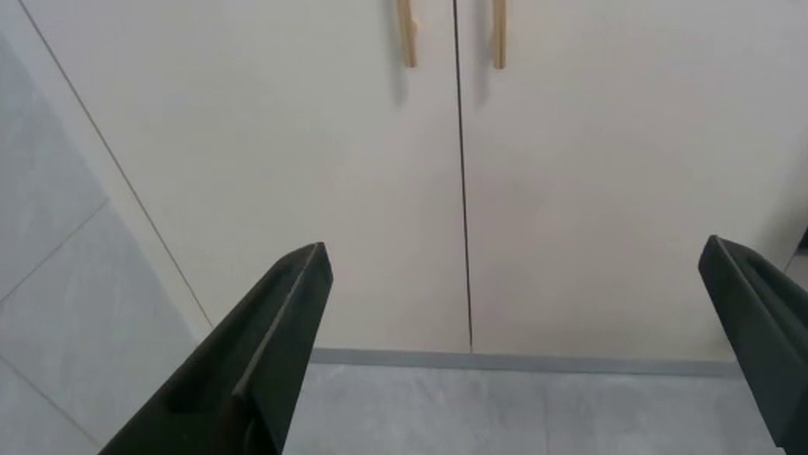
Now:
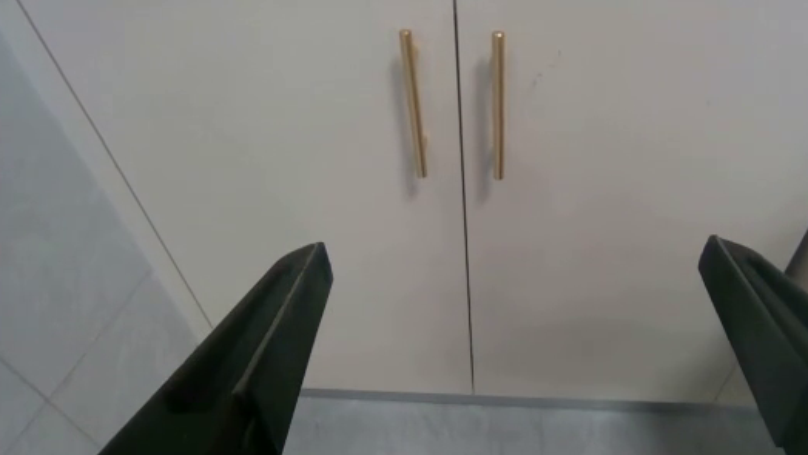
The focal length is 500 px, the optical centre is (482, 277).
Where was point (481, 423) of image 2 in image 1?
[480, 388]
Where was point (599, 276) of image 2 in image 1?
[612, 205]
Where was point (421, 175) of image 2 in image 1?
[410, 65]
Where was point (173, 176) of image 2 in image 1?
[126, 78]
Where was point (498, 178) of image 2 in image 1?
[499, 68]
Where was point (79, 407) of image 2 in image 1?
[15, 344]
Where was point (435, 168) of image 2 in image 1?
[426, 60]
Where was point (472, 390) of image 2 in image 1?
[470, 349]
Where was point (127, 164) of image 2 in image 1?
[71, 62]
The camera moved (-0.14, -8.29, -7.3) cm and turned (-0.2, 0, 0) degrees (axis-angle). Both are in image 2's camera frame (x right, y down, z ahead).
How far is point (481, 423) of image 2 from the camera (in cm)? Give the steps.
In image 1: (480, 388)
Lens distortion: small
With the camera's turn undone = (480, 388) rotated by (0.2, 0, 0) degrees = (480, 386)
Disparity in y = 386 - 423 = -37 px
Pixels from centre = 386 - 277 = 109 px
Depth = (focal length × move down - pixels from centre × move ahead) / disparity = (500 × (-8.29) - 109 × (-7.3)) / (-37) = (-4145 - (-795.7)) / (-37) = -3349.3 / (-37) = 90.5 cm
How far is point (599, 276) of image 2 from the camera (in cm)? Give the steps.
In image 1: (612, 205)
Lens distortion: small
With the camera's turn undone = (612, 205) rotated by (0.2, 0, 0) degrees = (612, 203)
Disparity in y = 203 - 276 = -73 px
Pixels from centre = 203 - 277 = -74 px
Depth = (focal length × move down - pixels from centre × move ahead) / disparity = (500 × (-8.29) - (-74) × (-7.3)) / (-73) = (-4145 - 540.2) / (-73) = -4685.2 / (-73) = 64.2 cm
